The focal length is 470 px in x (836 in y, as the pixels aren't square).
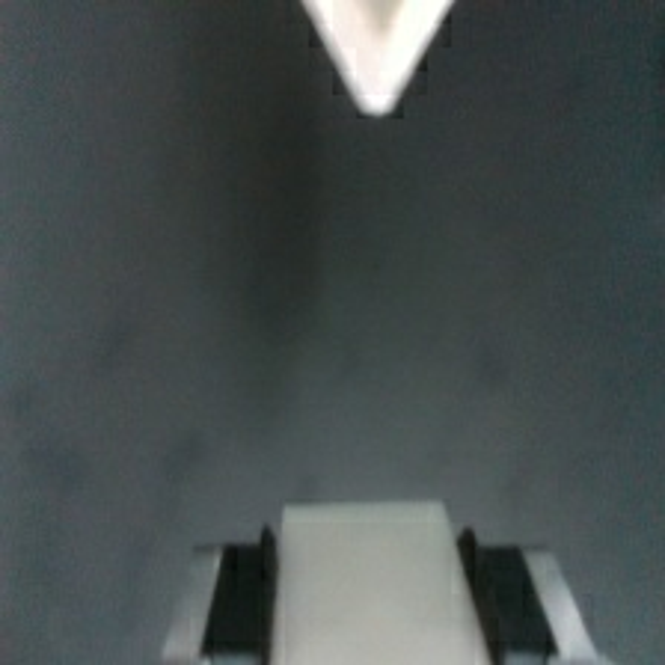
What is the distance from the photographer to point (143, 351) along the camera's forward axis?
0.152 m

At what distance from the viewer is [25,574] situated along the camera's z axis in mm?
160

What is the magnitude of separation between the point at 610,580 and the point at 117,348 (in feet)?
0.608

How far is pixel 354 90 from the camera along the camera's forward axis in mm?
145

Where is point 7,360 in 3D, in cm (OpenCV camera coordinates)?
(-10.4, 0.6, 14.8)

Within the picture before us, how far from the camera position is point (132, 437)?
0.511ft

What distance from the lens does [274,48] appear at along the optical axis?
0.142 meters

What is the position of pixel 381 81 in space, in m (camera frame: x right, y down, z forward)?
(0.011, -0.034, 0.117)

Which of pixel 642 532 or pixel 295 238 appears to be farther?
pixel 642 532

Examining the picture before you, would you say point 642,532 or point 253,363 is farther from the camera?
point 642,532

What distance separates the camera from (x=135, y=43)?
0.138 meters

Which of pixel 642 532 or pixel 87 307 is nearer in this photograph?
pixel 87 307

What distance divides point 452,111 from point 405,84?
0.016 metres

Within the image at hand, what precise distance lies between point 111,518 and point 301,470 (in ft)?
0.212

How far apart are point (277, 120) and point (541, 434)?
0.365ft

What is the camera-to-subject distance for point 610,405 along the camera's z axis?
0.556 ft

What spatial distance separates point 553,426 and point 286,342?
0.318ft

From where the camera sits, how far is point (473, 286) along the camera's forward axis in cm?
15.8

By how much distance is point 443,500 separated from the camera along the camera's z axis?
17.0 cm

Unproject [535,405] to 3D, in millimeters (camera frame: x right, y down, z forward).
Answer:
(70, 16, 167)

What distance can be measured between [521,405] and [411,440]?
0.040m
